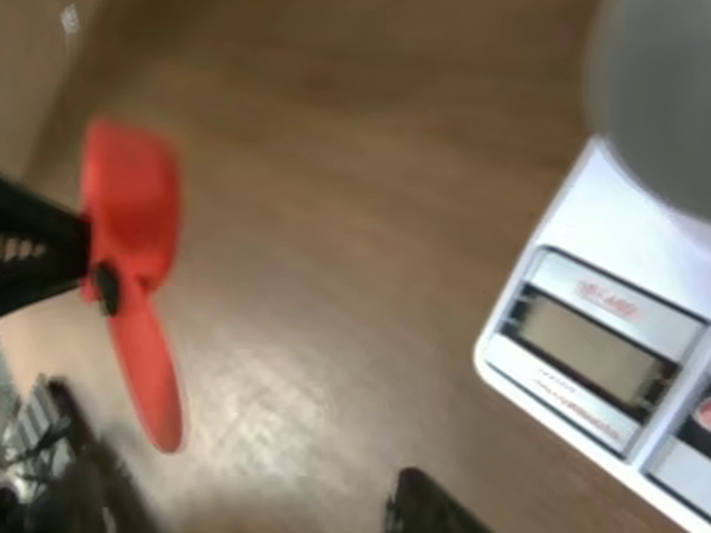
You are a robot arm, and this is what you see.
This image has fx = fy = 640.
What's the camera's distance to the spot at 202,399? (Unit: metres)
0.43
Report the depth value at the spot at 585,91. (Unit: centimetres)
31
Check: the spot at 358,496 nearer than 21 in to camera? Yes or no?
yes
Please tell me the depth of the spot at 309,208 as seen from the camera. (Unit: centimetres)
41
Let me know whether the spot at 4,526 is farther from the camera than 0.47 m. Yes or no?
no
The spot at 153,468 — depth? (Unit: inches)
17
